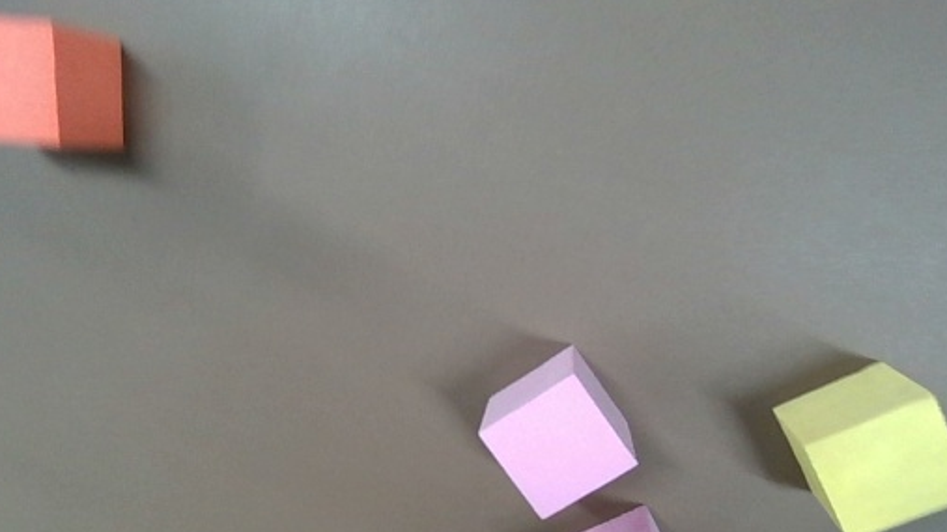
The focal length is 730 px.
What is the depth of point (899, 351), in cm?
40.0
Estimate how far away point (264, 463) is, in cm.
47.9
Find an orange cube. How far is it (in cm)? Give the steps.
Location: (34, 79)
Edges: (27, 146), (40, 17)
Span in pixels = sqrt((40 - 27)^2 + (146 - 17)^2) = 130 px
Actual span: about 6.5 cm
Distance from the camera = focal length * actual span / span in pixels = 730 * 6.5 / 130 = 36.5 cm
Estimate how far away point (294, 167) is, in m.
0.423
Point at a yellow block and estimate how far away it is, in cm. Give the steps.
Location: (873, 447)
Edges: (843, 378), (906, 521)
Span in pixels = sqrt((906 - 843)^2 + (521 - 378)^2) = 156 px
Actual span: about 8.2 cm
Distance from the camera = focal length * actual span / span in pixels = 730 * 8.2 / 156 = 38.4 cm
